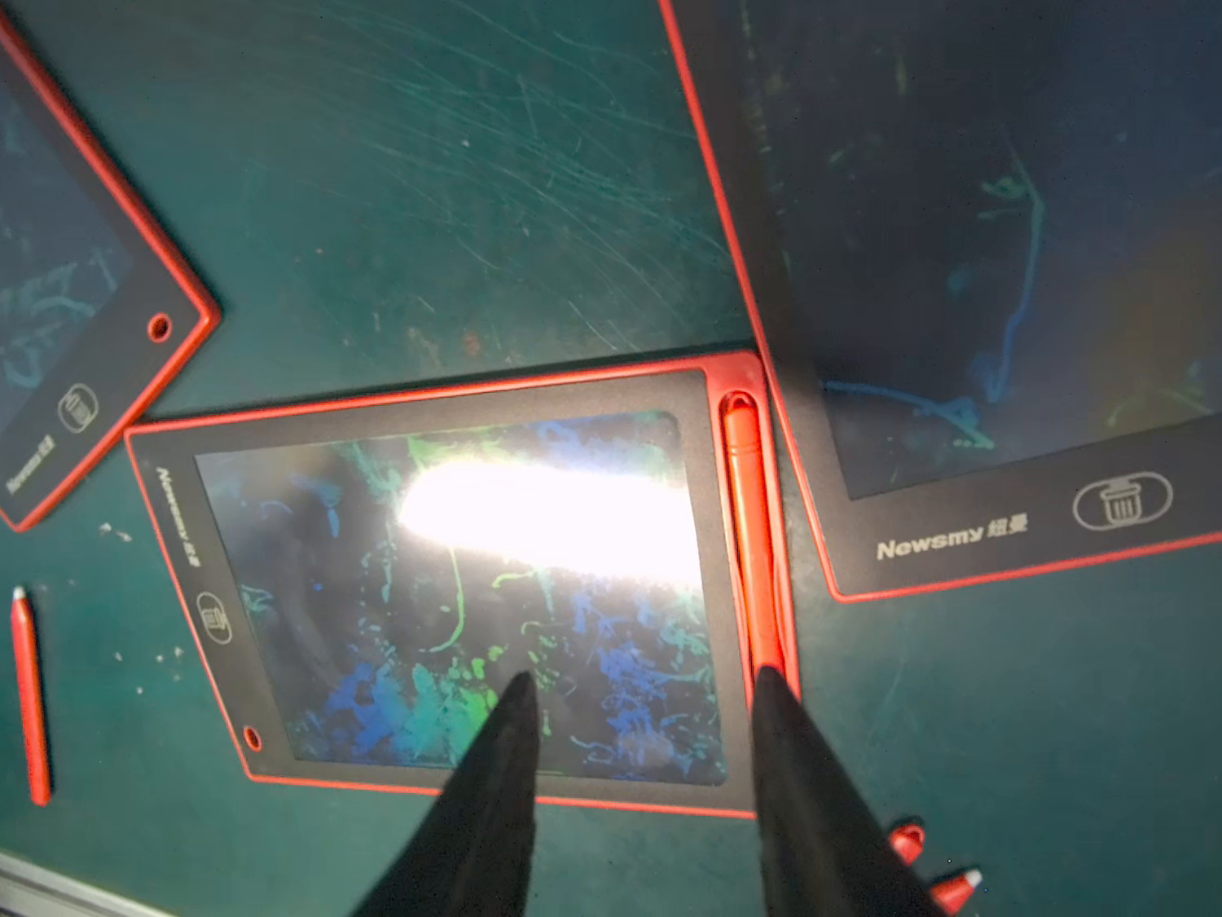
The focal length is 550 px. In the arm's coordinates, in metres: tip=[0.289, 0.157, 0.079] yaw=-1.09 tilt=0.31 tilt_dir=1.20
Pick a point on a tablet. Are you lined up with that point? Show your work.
Tablet: at (417, 544)
Spot straight below the gripper: (698, 531)
Gap right in the picture: about -0.094 m
Gap up in the picture: about -0.014 m
Picture right, in the arm's axes = (cos(yaw), sin(yaw)) = (cos(-1.09), sin(-1.09)) = (0.462, -0.887)
Picture up, in the arm's axes = (-sin(yaw), cos(yaw)) = (0.887, 0.462)
Move = gap right * picture right + gap up * picture up = -0.094 * (0.462, -0.887) + (-0.014) * (0.887, 0.462) = (-0.056, 0.077) m
New position = tip + move = (0.289, 0.157) + (-0.056, 0.077) = (0.233, 0.234) m
Length of the move = sqrt((-0.056)^2 + 0.077^2) = 0.095 m
Lined up (within 0.02 m)? 0.095 >= 0.02, so no
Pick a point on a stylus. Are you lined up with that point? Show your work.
Stylus: at (26, 654)
Spot straight below the gripper: (698, 531)
Gap right in the picture: about -0.290 m
Gap up in the picture: about -0.085 m
Picture right, in the arm's axes = (cos(yaw), sin(yaw)) = (cos(-1.09), sin(-1.09)) = (0.462, -0.887)
Picture up, in the arm's axes = (-sin(yaw), cos(yaw)) = (0.887, 0.462)
Move = gap right * picture right + gap up * picture up = -0.290 * (0.462, -0.887) + (-0.085) * (0.887, 0.462) = (-0.209, 0.218) m
New position = tip + move = (0.289, 0.157) + (-0.209, 0.218) = (0.080, 0.375) m
Length of the move = sqrt((-0.209)^2 + 0.218^2) = 0.302 m
Lined up (within 0.02 m)? 0.302 >= 0.02, so no
